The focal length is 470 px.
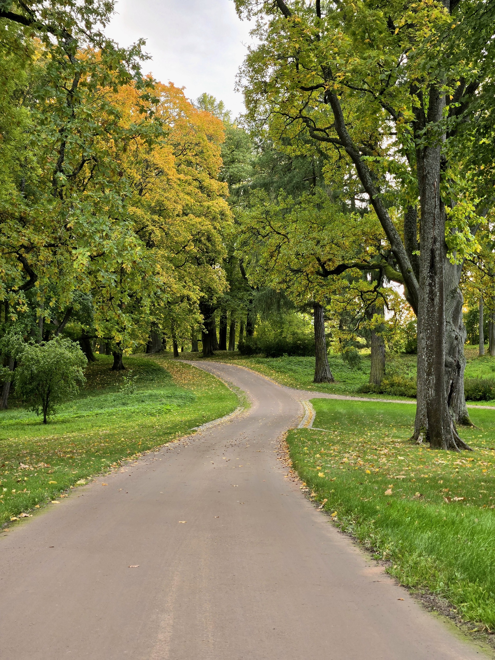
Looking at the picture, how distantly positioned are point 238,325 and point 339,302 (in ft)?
145

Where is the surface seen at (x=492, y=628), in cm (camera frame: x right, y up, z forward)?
(162, -198, 314)

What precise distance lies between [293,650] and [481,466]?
25.3ft

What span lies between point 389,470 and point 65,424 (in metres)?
14.8

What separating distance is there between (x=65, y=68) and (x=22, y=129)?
8640 millimetres

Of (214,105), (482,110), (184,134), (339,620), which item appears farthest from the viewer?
(214,105)

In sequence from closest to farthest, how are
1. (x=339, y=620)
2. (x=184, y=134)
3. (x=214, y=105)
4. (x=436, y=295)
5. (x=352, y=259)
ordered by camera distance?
1. (x=339, y=620)
2. (x=436, y=295)
3. (x=352, y=259)
4. (x=184, y=134)
5. (x=214, y=105)

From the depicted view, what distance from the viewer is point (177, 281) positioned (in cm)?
2797

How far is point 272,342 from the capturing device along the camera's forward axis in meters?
41.8

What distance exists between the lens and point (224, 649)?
2906 mm

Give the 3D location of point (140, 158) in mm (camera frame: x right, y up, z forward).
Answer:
(-3835, 6131, 16906)

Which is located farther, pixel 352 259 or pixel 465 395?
pixel 465 395

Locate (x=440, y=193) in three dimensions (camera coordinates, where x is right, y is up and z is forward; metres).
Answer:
(4.60, 3.25, 11.27)

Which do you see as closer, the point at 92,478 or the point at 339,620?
the point at 339,620

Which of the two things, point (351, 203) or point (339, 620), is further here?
point (351, 203)

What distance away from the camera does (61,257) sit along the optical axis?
9.88 m

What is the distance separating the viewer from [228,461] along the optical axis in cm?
1009

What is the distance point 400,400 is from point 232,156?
1062 inches

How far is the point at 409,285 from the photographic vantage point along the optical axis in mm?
13109

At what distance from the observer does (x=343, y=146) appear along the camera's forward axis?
45.1 feet

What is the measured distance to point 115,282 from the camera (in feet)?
29.6

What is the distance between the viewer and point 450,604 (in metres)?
3.53

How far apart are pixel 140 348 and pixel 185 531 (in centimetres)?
4797
